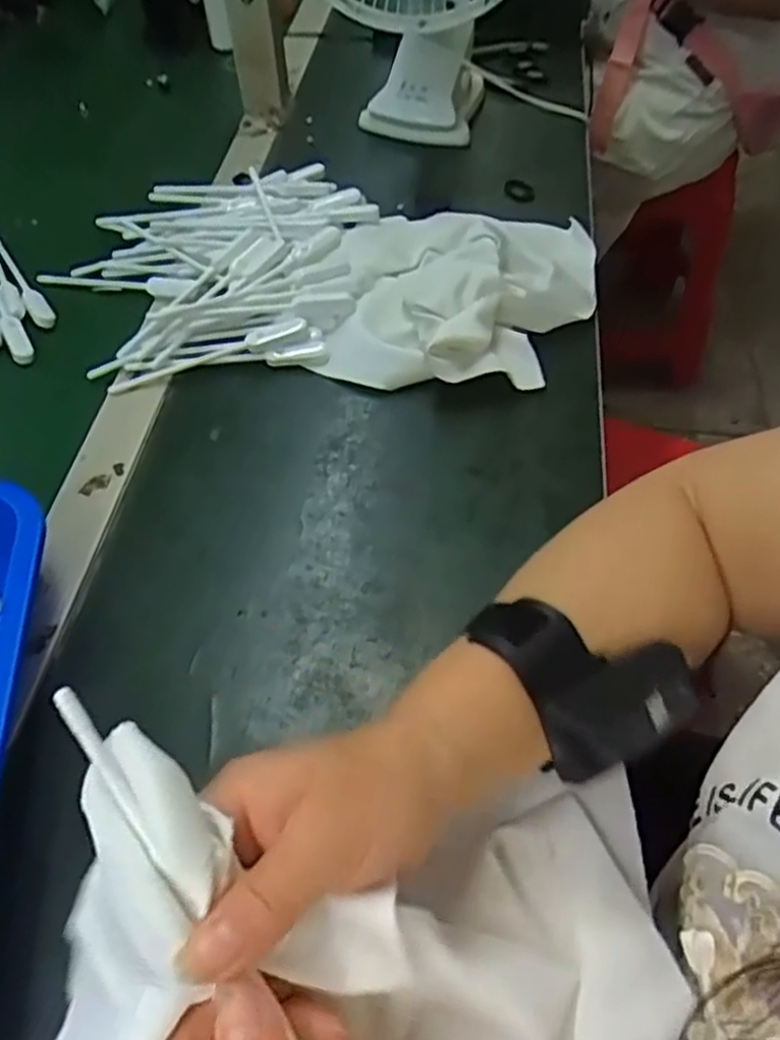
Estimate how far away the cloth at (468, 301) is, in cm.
53.7
